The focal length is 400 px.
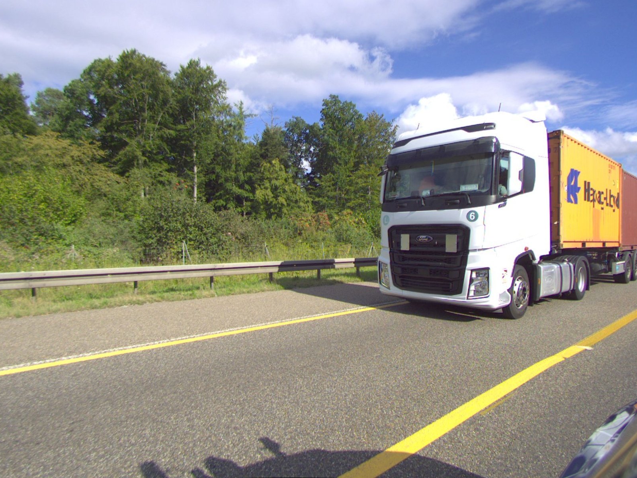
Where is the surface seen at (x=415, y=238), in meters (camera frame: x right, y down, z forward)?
(1.85, -0.02, 7.79)

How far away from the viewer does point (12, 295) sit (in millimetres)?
8396

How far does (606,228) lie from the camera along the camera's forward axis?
11.8 meters

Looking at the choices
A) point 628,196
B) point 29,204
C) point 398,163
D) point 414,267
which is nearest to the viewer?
point 414,267

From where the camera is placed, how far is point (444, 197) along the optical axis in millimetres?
7383

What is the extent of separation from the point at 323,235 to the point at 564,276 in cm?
1691

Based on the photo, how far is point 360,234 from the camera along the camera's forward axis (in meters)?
27.3

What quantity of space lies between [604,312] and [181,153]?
201 feet

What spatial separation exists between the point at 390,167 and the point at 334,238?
16673 mm

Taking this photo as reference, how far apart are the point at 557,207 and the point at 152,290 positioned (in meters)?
9.88

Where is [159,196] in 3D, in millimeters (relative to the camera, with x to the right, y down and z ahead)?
(-9013, -2332, 21695)

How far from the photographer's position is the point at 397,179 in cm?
862

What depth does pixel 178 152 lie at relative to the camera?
6049 centimetres

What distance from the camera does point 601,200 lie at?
11362 millimetres

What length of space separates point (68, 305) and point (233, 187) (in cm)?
6230

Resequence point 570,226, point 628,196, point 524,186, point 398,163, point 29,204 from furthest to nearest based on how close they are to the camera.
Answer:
1. point 29,204
2. point 628,196
3. point 570,226
4. point 398,163
5. point 524,186

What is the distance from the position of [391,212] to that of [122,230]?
14.9m

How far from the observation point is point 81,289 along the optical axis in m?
9.55

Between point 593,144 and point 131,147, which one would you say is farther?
point 131,147

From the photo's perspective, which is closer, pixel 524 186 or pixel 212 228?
pixel 524 186

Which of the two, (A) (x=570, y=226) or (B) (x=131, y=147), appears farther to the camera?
(B) (x=131, y=147)

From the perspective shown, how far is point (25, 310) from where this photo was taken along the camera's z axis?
6959 millimetres

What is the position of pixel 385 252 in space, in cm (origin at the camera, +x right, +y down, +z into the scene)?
(140, 26, 841)
